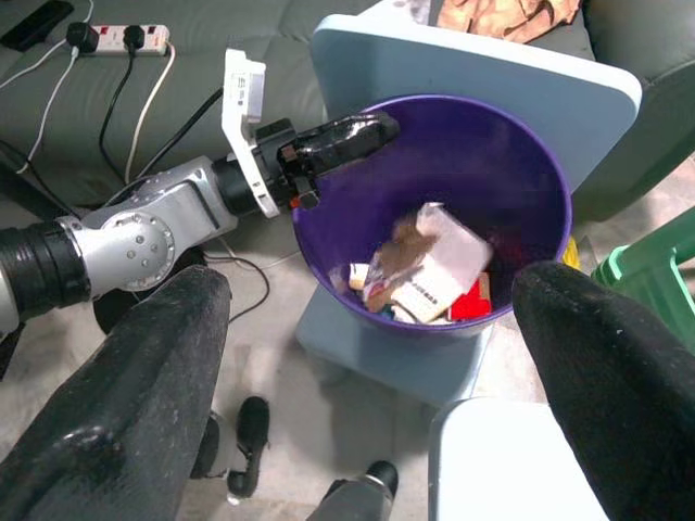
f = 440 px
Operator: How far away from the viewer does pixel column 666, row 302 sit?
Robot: 696 mm, roughly.
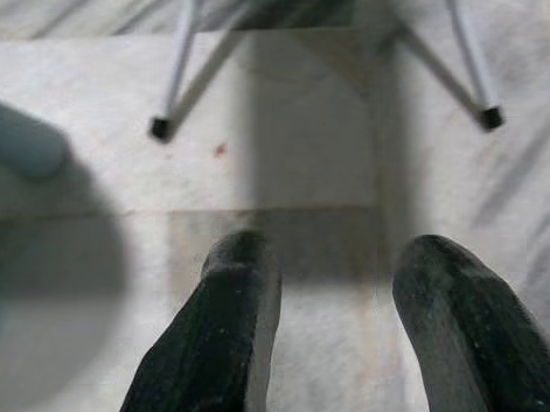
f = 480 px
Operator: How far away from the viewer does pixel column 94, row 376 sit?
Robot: 652 mm, roughly.
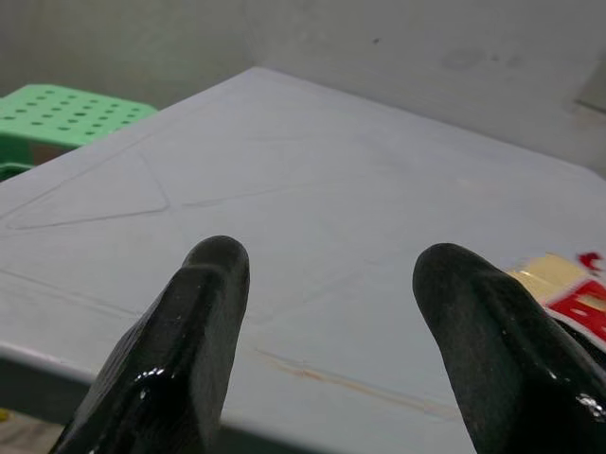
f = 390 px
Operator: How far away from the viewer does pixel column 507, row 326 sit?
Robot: 65 mm, roughly.
